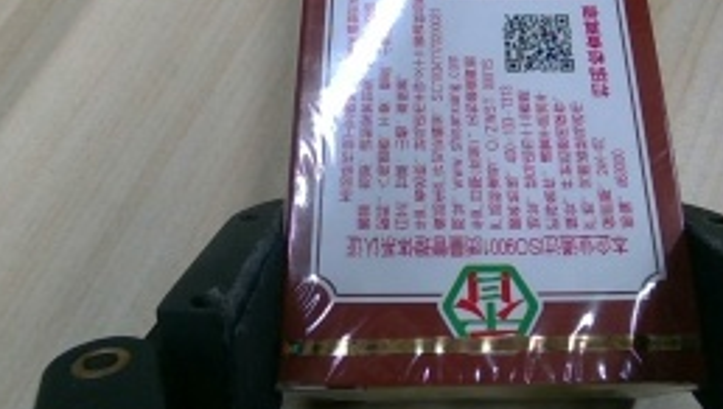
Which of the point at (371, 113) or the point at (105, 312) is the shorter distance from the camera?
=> point at (371, 113)
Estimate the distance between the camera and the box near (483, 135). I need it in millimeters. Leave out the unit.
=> 82
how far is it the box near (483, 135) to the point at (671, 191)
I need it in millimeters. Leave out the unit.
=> 26
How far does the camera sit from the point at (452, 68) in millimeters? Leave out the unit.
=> 86
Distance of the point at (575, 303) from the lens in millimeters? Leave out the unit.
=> 74
